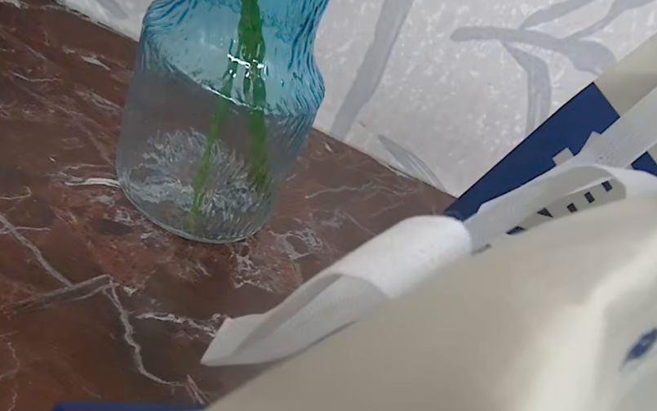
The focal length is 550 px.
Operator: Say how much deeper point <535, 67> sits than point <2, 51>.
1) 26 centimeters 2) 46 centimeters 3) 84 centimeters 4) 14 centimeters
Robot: 4)
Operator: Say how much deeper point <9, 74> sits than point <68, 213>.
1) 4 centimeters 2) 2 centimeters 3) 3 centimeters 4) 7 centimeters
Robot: 4)
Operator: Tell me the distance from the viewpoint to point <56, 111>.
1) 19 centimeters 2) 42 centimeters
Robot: 2)
